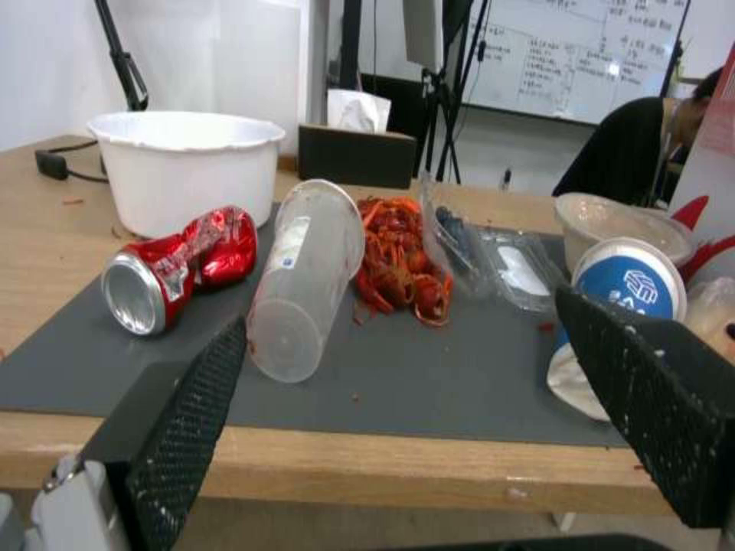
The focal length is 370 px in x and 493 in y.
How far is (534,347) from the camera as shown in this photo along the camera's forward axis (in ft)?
1.197

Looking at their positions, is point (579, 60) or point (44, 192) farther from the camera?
point (579, 60)

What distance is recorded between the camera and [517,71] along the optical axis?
2.422 metres

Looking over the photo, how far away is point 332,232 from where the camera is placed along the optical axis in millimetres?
327

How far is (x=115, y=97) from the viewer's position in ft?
2.519

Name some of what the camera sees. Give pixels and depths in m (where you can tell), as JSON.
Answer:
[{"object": "clear lidded shaker cup", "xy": [303, 279]}, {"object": "crushed red can", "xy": [181, 264], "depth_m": 0.309}]

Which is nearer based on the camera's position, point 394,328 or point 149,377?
point 149,377

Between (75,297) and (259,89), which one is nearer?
(75,297)

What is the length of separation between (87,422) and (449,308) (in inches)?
12.52

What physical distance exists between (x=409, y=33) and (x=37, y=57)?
1.200m

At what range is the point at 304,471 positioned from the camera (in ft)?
0.753

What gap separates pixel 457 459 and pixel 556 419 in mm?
97

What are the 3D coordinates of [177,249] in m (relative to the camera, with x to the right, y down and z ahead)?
(-0.163, -0.019, 0.318)

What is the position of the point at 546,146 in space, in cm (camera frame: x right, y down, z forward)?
(133.5, -74.1, 275.7)

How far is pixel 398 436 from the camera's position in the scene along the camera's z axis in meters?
0.257

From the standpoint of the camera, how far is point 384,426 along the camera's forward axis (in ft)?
0.861

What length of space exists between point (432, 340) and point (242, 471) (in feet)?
0.629

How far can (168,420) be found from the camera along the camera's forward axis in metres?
0.078
